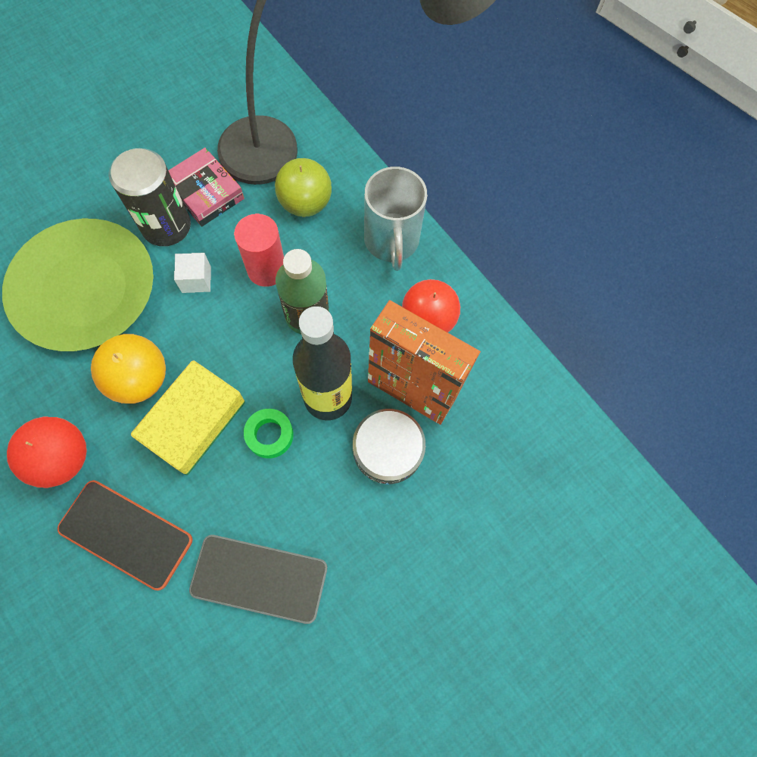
What width must the gripper clear to close on the mug?
=> 2.8 inches
Measure the mug for me, longest side.
=> 4.8 inches
Jaw opening for the roll of tape?
=> 2.2 inches
Would you mind estimating how wide the cylinder at (260,248) is?
=> 1.9 inches
